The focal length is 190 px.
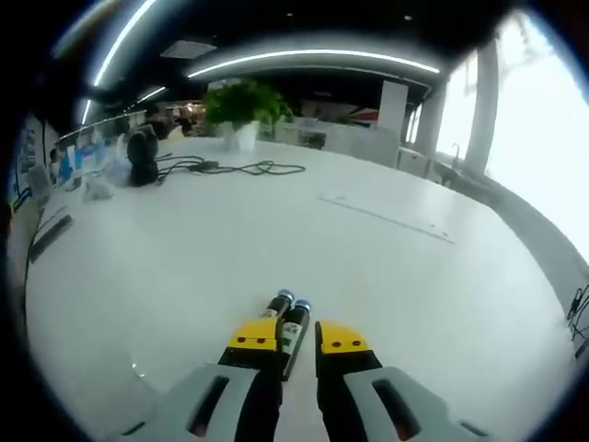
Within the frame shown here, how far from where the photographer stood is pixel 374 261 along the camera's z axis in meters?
0.230

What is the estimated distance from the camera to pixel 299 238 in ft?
0.835

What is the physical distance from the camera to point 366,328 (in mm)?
147

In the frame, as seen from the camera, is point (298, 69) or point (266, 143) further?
point (298, 69)

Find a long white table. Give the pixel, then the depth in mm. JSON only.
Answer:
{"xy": [185, 250], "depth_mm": 205}

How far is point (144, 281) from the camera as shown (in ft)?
0.493

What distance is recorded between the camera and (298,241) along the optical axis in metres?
0.249

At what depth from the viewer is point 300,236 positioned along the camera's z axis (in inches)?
10.28

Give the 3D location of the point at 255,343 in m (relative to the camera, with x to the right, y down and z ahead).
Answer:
(-0.021, 0.053, 0.073)

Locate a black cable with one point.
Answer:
[230, 168]

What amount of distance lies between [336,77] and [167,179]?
16.998 ft

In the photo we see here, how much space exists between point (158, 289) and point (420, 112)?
5.743 meters

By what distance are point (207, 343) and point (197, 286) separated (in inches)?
2.47

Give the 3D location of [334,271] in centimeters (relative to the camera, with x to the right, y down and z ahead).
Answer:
(3.4, 5.0, 20.9)

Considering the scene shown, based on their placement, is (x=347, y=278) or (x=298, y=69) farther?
(x=298, y=69)

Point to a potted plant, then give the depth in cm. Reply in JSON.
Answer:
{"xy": [240, 109], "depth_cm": 59.5}

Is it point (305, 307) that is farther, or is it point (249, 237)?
point (249, 237)

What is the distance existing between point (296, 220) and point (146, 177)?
0.412 metres

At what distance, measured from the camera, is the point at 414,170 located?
7.556 feet

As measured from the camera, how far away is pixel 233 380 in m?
0.046
